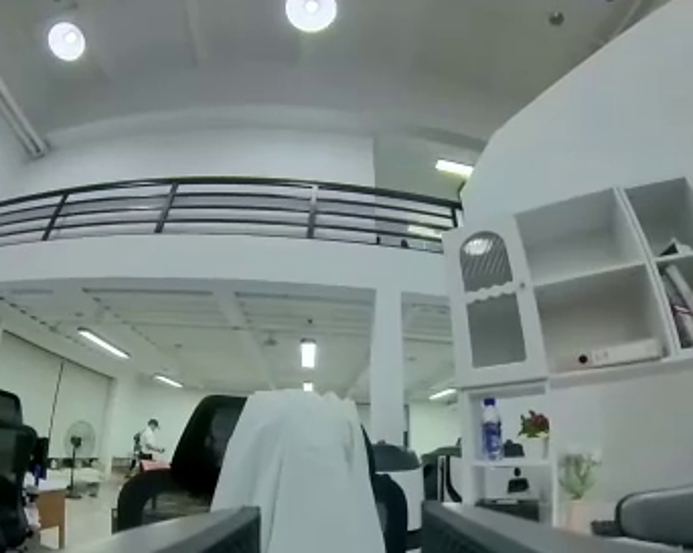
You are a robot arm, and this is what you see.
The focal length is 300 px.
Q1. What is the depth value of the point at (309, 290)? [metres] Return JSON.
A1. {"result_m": 2.82}

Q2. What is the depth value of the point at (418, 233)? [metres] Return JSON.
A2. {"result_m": 3.38}

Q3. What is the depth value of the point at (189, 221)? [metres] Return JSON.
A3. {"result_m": 3.04}

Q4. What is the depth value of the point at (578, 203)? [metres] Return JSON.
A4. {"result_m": 1.06}

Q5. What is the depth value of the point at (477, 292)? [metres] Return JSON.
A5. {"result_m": 1.09}

